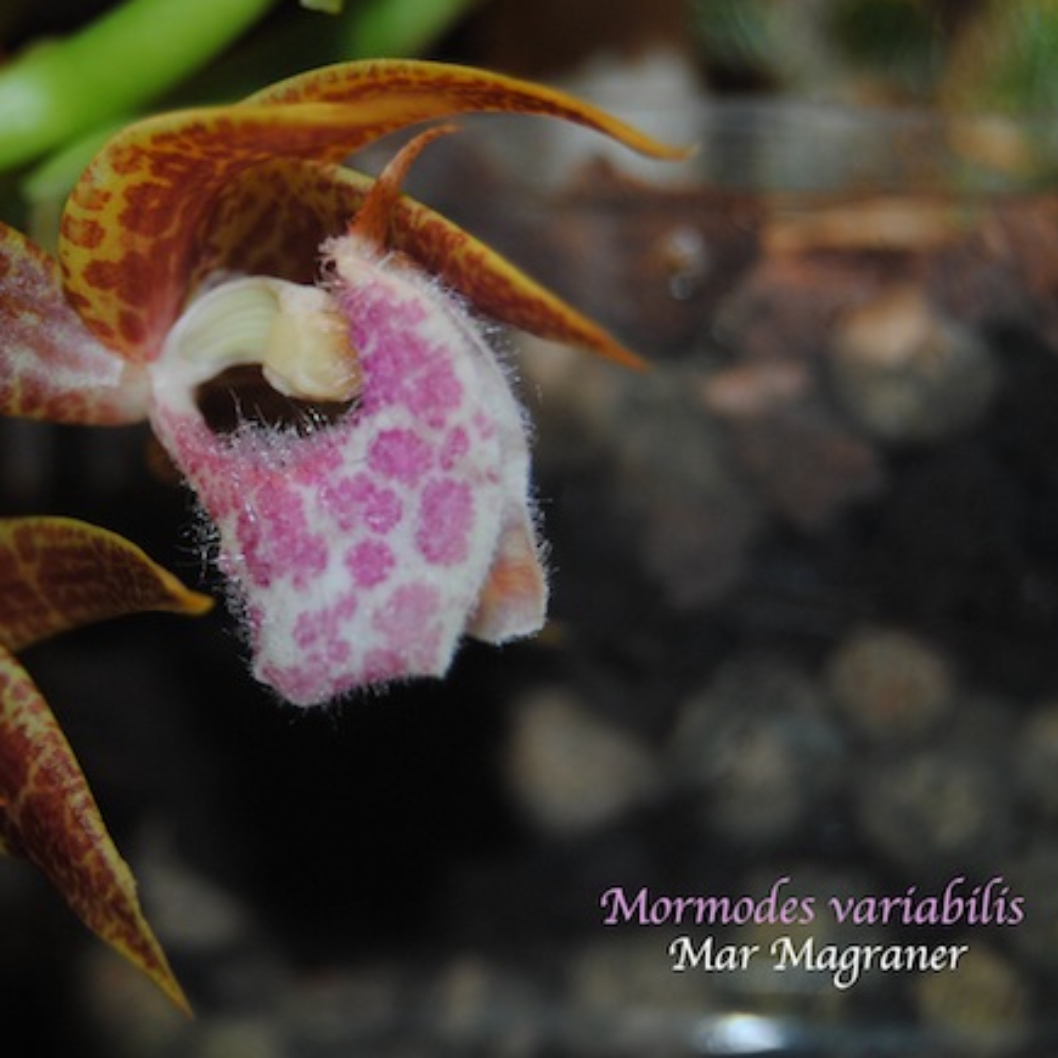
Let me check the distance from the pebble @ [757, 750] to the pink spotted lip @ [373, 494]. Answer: 6.4 cm
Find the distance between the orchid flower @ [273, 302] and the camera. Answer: 10.6 cm
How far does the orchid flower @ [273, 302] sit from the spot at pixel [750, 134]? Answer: 5.5 cm
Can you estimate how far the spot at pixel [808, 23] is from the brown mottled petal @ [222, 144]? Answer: 10.0 cm
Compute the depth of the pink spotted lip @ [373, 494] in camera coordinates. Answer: 9.8 cm
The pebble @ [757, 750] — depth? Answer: 15.3 cm
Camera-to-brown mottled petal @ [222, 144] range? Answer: 9.9 cm
